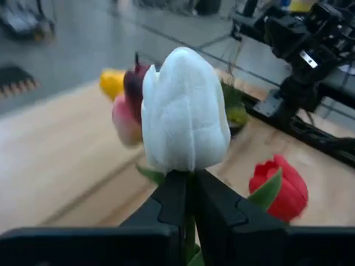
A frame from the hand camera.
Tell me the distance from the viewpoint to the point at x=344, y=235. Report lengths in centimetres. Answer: I'd say 3.6 cm.
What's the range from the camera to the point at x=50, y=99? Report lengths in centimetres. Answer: The depth is 40.6 cm.
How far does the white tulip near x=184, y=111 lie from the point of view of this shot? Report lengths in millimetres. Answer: I'd say 92 mm.
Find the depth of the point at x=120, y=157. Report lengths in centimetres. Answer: Somewhere near 34.9 cm.
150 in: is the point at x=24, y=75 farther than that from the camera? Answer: Nope.
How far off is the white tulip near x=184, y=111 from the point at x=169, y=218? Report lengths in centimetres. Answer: Just about 4.4 cm.
